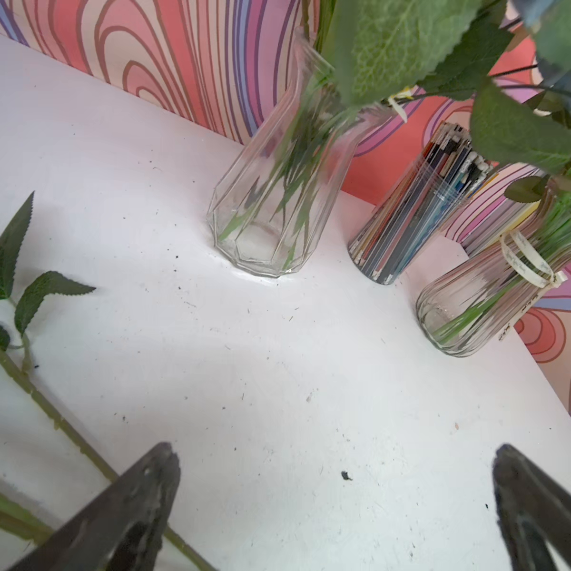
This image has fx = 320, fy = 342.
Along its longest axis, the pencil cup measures 16 centimeters.
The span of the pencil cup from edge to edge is 7 centimeters.
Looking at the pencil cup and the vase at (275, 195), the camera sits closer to the vase.
